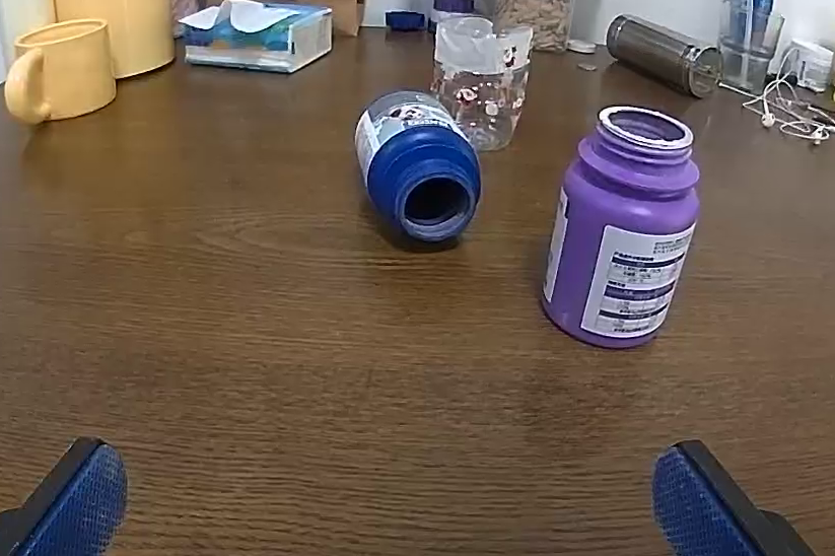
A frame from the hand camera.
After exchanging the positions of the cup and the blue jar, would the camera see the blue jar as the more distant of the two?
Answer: yes
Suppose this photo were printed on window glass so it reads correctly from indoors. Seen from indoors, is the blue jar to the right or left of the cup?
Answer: right
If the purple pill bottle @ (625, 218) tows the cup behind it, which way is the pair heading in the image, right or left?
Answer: right
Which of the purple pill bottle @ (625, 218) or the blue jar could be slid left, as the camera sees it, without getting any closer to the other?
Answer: the blue jar
